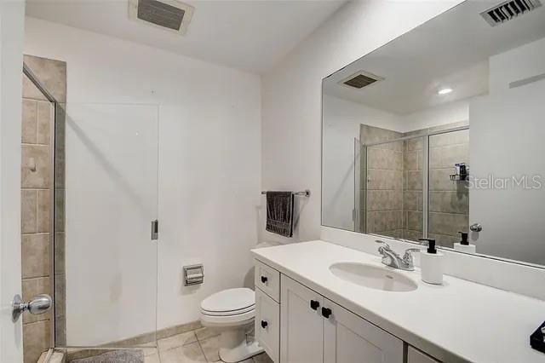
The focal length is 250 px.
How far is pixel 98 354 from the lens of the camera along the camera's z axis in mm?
1782

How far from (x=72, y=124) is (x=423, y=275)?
2292mm

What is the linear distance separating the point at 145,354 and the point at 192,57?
2.41 m

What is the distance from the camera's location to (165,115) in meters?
2.12

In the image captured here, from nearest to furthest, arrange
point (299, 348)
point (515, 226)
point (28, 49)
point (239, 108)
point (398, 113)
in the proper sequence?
point (515, 226), point (299, 348), point (398, 113), point (28, 49), point (239, 108)

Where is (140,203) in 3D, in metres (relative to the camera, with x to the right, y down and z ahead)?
(-1.00, 0.17, 1.90)

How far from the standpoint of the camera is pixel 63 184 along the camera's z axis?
1.73 meters

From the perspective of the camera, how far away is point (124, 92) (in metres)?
1.98

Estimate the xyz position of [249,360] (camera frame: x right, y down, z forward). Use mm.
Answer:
(-162, 1244, 1731)

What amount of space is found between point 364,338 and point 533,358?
15.7 inches

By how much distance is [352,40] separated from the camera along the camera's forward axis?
1.55 meters

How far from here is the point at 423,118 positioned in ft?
4.12

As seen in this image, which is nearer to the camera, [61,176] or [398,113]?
[398,113]

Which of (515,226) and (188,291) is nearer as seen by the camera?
(515,226)

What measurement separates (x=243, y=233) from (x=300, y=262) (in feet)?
4.19

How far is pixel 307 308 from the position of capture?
1076mm

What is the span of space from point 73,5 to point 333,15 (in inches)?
66.1

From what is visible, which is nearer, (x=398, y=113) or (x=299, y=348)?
(x=299, y=348)

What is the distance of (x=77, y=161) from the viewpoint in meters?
1.77

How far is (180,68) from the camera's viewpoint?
7.16ft

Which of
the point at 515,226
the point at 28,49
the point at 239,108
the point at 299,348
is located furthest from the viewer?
the point at 239,108

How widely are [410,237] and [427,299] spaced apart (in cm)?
46

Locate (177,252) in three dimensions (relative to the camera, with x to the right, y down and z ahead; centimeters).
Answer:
(-81, 61, 213)
